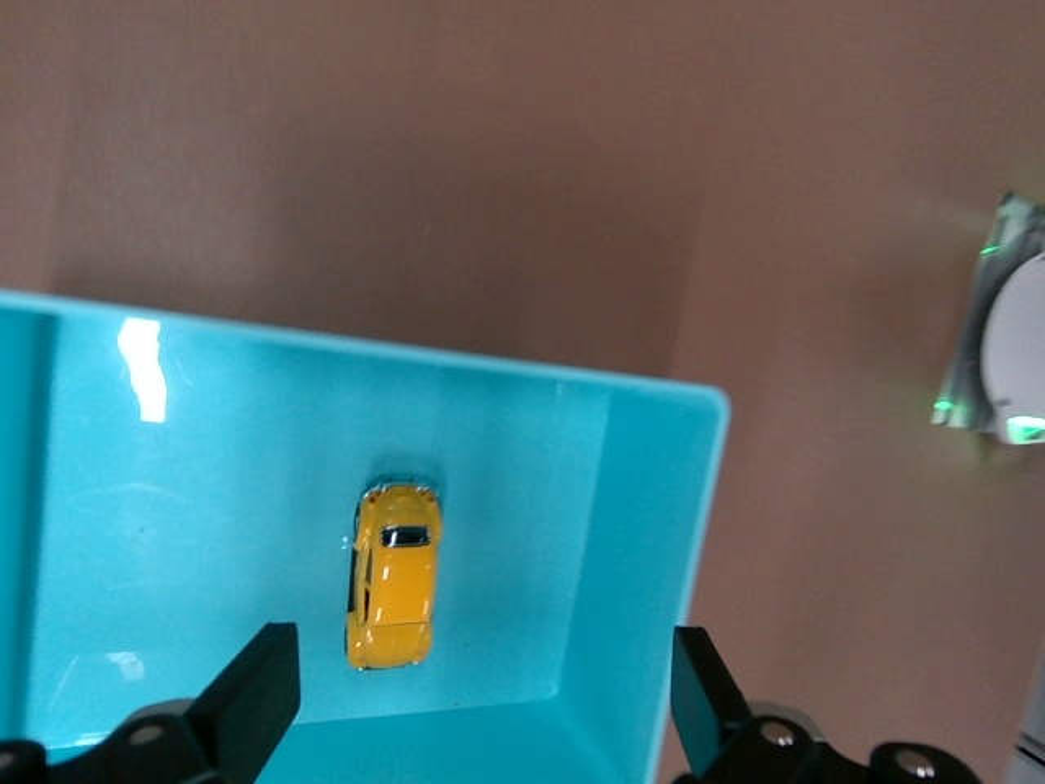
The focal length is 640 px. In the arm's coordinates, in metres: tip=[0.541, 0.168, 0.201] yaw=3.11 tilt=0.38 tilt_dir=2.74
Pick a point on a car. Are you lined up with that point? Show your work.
Car: pixel (395, 577)
Where the gripper would land: (378, 437)
Offset right in the image ~ -0.002 m
Offset up in the image ~ -0.064 m
Image right, in the arm's axes = (cos(yaw), sin(yaw)) = (cos(3.11), sin(3.11)) = (-1.000, 0.032)
Image up, in the arm's axes = (-sin(yaw), cos(yaw)) = (-0.032, -1.000)
Move = offset right * image right + offset up * image up = -0.002 * (-1.000, 0.032) + (-0.064) * (-0.032, -1.000) = (0.004, 0.064) m
Goal = tip + move = (0.541, 0.168) + (0.004, 0.064) = (0.545, 0.232) m
Length of the move = sqrt(0.004**2 + 0.064**2) = 0.064 m
Lined up (within 0.02 m)? 0.064 >= 0.02, so no
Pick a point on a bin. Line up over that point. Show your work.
Bin: pixel (653, 490)
Where the gripper would land: (378, 437)
Offset right in the image ~ 0.140 m
Offset up in the image ~ -0.033 m
Image right, in the arm's axes = (cos(yaw), sin(yaw)) = (cos(3.11), sin(3.11)) = (-1.000, 0.032)
Image up, in the arm's axes = (-sin(yaw), cos(yaw)) = (-0.032, -1.000)
Move = offset right * image right + offset up * image up = 0.140 * (-1.000, 0.032) + (-0.033) * (-0.032, -1.000) = (-0.139, 0.037) m
Goal = tip + move = (0.541, 0.168) + (-0.139, 0.037) = (0.402, 0.205) m
Length of the move = sqrt((-0.139)**2 + 0.037**2) = 0.144 m
Already lined up (within 0.02 m)? 0.144 >= 0.02, so no
